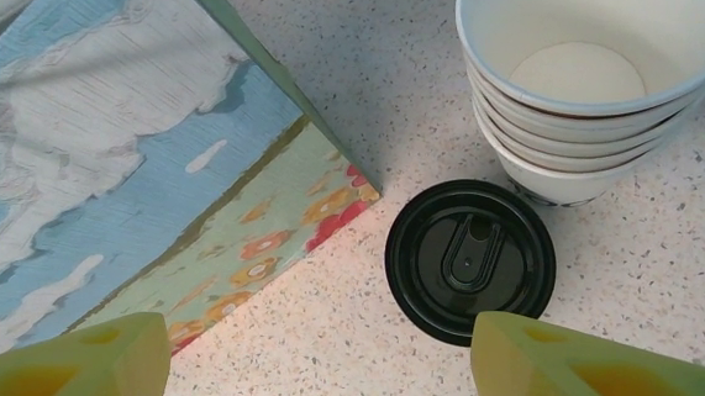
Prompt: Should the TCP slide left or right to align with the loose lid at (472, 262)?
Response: right

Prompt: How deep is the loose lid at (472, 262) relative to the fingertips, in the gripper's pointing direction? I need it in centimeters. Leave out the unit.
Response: 15.3

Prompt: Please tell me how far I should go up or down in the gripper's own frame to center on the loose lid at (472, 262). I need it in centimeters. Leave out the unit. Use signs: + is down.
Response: 10.4

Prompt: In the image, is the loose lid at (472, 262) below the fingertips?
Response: no

